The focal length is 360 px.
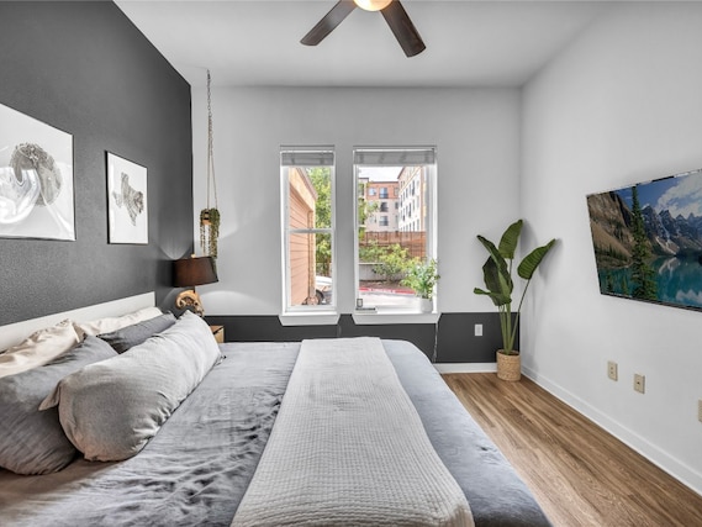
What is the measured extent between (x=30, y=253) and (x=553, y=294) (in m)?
3.66

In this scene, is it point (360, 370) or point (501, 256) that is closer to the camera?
point (360, 370)

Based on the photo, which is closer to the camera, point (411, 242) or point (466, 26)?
point (466, 26)

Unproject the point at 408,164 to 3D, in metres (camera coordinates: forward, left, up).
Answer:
(3.78, -0.60, 1.02)

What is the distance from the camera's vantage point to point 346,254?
3764mm

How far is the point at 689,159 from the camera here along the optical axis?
1.97m

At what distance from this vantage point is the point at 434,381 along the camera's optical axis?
182 cm

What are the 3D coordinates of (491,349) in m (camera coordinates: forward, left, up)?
(3.80, -1.47, -0.90)

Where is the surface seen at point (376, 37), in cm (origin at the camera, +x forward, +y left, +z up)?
(281, -20, 174)

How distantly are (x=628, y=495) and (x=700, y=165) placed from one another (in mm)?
1774

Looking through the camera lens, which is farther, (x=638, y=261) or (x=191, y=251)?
(x=191, y=251)

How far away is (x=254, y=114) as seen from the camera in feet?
12.0

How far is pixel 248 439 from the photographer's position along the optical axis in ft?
4.38

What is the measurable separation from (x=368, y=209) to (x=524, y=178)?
1.62 m

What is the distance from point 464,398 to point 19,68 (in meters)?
3.56

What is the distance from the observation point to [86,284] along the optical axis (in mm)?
2085

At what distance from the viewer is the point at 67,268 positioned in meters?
1.93

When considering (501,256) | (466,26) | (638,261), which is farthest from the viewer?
(501,256)

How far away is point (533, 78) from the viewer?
3.49 m

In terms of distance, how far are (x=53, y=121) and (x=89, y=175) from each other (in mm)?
340

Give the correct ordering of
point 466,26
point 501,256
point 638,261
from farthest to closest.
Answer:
1. point 501,256
2. point 466,26
3. point 638,261

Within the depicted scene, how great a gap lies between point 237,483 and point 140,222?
2.20 m

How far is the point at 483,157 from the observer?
148 inches
